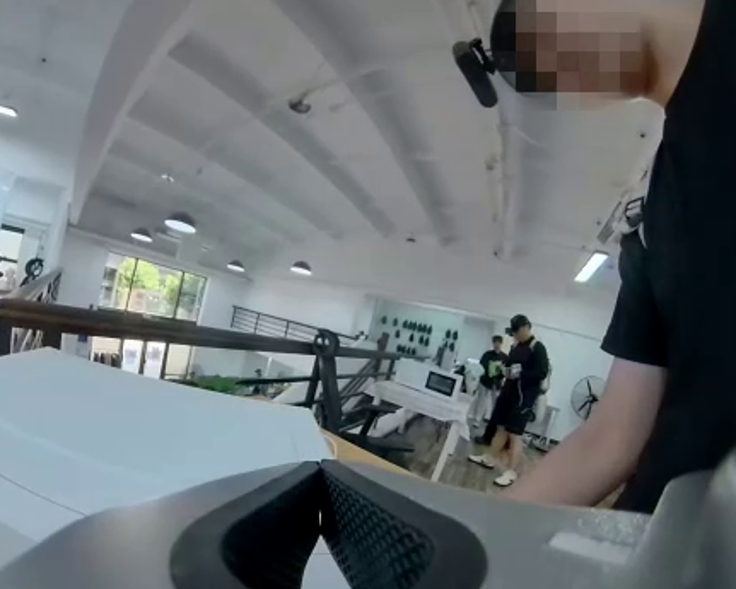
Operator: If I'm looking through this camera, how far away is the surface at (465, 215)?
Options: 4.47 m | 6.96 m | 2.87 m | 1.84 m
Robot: 4.47 m
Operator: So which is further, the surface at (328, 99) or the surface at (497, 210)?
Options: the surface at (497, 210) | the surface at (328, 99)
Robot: the surface at (497, 210)
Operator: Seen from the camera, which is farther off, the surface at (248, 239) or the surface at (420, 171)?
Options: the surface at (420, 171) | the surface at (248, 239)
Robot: the surface at (248, 239)
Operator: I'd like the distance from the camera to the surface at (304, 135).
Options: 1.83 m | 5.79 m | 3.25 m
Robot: 3.25 m
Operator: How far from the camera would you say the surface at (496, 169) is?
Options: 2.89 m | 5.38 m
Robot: 2.89 m
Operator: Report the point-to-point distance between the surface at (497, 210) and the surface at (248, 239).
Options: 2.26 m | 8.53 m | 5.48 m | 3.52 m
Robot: 5.48 m
